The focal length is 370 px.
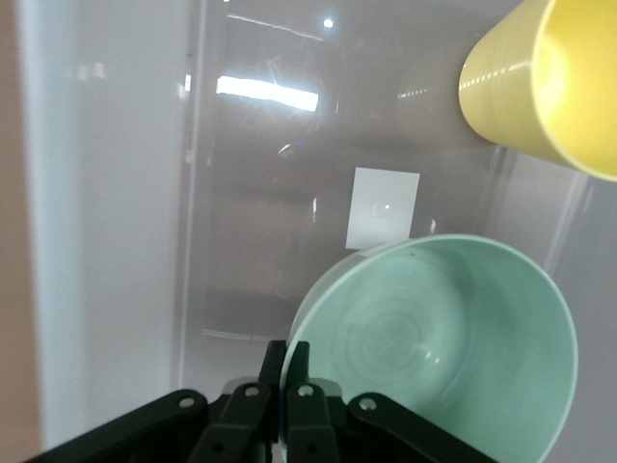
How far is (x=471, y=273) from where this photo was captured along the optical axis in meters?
0.17

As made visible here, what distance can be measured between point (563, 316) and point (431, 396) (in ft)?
0.26

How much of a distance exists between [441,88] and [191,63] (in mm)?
127

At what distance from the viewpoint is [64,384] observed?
23.0 centimetres

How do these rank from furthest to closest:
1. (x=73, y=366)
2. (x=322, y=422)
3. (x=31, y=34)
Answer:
(x=73, y=366) → (x=31, y=34) → (x=322, y=422)

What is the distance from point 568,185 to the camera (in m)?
0.21

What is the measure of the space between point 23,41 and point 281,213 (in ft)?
0.50

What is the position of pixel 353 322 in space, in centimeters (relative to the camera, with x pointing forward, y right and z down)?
(18.4, 2.1, 4.3)

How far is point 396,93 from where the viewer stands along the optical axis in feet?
0.63

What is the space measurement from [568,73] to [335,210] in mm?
136

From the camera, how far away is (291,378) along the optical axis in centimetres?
13.0

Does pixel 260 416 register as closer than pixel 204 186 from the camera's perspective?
Yes

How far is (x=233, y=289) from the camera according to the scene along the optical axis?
21.8 cm

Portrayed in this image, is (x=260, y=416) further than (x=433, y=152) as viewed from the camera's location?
No

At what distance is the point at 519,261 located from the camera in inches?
5.49

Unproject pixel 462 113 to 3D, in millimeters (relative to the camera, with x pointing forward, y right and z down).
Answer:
(195, 79, -64)

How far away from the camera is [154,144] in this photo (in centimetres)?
19.5

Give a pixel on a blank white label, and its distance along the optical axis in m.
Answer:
(382,208), 0.208 m
